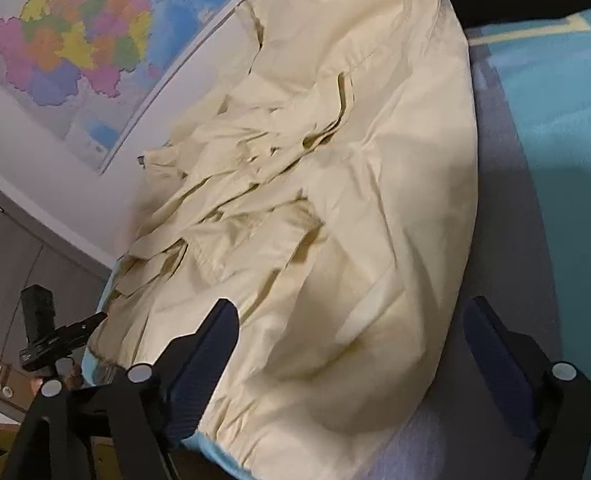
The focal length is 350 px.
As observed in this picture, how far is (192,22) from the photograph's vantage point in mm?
504

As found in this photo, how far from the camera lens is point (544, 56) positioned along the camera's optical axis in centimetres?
15.3

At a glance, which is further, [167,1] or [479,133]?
[167,1]

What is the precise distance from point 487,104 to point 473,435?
178mm

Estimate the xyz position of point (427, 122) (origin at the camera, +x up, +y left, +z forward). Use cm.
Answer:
(5.7, -6.3, 15.3)

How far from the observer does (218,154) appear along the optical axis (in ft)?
1.196

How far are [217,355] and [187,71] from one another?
26.51 inches

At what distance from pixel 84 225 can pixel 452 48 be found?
5.513 ft

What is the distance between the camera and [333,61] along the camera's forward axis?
0.865 feet

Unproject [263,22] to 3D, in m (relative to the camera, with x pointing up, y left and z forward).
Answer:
(0.286, 0.054, 0.398)

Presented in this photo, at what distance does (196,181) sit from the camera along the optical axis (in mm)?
388

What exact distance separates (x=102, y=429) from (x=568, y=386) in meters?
0.112

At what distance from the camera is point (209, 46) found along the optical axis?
1.860ft

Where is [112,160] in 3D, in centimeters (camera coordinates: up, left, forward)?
(22.9, 57.1, 94.4)

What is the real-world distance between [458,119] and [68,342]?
57.8cm

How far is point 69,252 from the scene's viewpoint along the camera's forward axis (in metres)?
1.521

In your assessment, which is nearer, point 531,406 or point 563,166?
point 531,406

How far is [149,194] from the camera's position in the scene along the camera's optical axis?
0.590 meters

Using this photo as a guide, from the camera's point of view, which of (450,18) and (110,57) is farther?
(110,57)

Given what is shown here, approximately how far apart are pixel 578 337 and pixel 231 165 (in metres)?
0.331

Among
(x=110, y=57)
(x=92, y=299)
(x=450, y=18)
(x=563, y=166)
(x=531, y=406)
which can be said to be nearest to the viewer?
(x=531, y=406)

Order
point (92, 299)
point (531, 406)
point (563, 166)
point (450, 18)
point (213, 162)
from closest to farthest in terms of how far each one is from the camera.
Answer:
point (531, 406) → point (563, 166) → point (450, 18) → point (213, 162) → point (92, 299)

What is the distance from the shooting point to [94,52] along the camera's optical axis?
22.70 inches
